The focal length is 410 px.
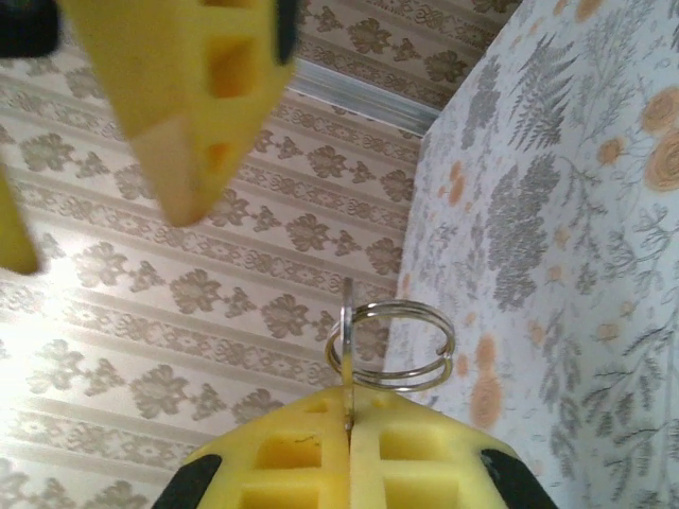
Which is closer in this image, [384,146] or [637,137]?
[637,137]

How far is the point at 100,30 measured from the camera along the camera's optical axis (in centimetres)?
7.8

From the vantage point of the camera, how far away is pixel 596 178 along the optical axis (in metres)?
0.292

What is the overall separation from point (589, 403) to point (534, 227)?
0.154m

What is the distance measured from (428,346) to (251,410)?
0.260 m

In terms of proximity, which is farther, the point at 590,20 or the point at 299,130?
the point at 299,130

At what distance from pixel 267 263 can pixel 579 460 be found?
19.17 inches

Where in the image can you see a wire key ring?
(395, 379)

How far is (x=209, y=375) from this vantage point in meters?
0.563

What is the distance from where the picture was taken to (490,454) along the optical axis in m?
0.062

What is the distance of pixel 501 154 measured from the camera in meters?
0.444

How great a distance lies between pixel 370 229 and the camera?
704 millimetres

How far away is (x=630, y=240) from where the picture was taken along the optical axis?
248 mm

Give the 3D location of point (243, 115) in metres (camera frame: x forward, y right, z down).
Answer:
(0.075, -0.018, -0.025)

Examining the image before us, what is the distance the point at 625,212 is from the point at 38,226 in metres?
0.681

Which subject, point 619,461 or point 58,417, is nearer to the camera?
point 619,461

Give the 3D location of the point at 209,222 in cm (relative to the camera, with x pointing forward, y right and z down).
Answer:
(63.7, -20.6, -5.1)

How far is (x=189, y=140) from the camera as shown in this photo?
0.070 meters
